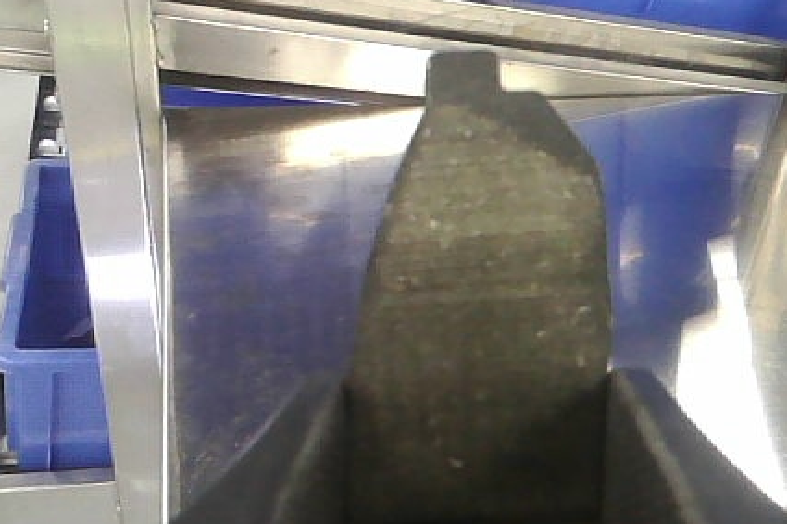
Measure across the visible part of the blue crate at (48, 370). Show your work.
Actual span ≈ 29.7 cm
Edges: (22, 198), (63, 469)
Span in the image = √((63 − 22)² + (469 − 198)²) = 274 px
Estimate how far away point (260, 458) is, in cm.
9.3
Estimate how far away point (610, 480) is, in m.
0.113
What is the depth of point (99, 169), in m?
0.667
